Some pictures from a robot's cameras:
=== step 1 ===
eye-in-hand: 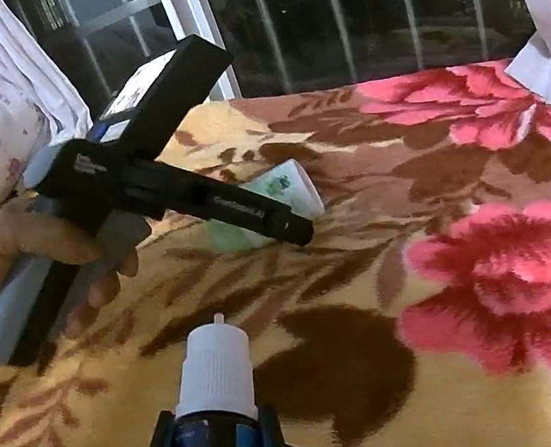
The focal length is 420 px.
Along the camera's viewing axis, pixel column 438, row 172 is 34.9 cm out.
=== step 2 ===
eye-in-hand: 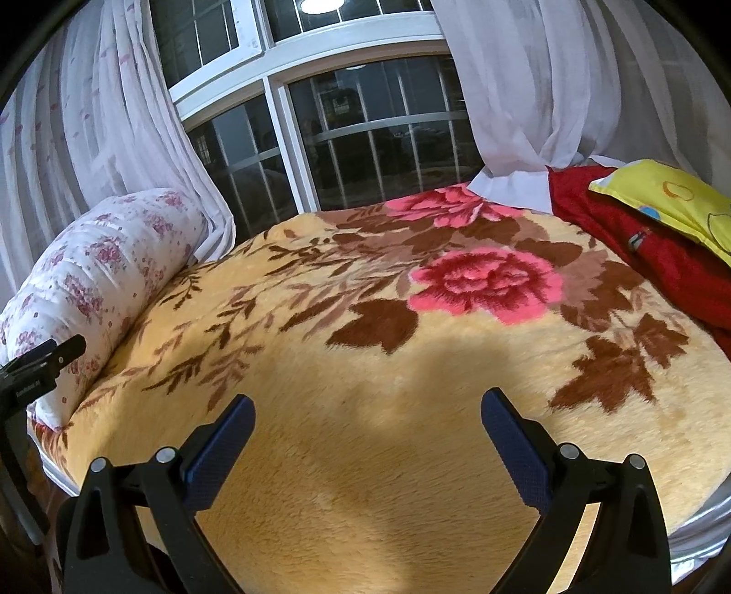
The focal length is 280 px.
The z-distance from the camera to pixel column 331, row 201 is 75.4 cm.
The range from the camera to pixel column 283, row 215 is 78.7 cm.
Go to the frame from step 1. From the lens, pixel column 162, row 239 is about 36.4 cm away.
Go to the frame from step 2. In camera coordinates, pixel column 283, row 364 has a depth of 29.2 cm.
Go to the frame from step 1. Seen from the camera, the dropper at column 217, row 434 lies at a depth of 9.1 cm.
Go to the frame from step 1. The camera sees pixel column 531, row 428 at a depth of 15.4 cm.
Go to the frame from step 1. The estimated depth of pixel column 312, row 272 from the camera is 27.7 cm.
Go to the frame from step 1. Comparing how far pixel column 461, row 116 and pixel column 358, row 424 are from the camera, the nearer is pixel column 358, row 424.
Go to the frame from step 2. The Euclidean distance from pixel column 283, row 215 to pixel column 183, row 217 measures 30.5 cm.
